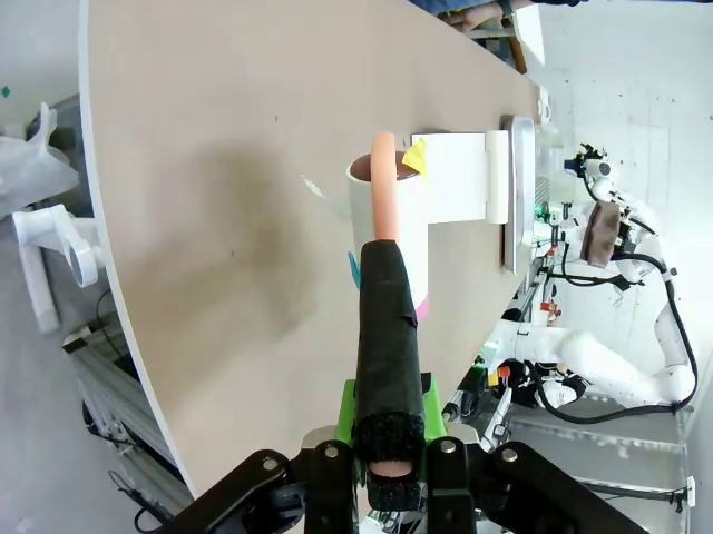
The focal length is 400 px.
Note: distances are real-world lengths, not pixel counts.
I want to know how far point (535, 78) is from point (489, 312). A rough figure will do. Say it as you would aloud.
three thousand two hundred seventy-seven millimetres
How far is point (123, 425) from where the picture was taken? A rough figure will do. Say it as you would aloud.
eight hundred ninety millimetres
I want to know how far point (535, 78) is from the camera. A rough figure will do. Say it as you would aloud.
three thousand one hundred forty-three millimetres
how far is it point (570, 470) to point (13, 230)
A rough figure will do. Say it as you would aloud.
four thousand twenty-four millimetres
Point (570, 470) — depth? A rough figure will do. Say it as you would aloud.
two thousand nine hundred seventy-eight millimetres
